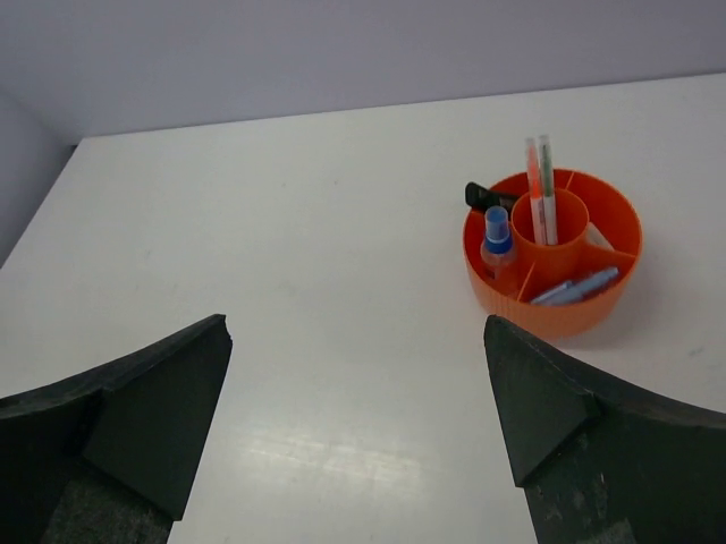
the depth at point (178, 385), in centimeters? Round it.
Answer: 11cm.
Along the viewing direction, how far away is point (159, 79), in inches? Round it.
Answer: 28in.
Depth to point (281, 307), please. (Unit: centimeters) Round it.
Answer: 54cm.
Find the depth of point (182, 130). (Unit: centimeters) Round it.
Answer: 79cm.
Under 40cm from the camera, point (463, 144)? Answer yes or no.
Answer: No.
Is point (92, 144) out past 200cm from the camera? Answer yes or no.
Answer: No.
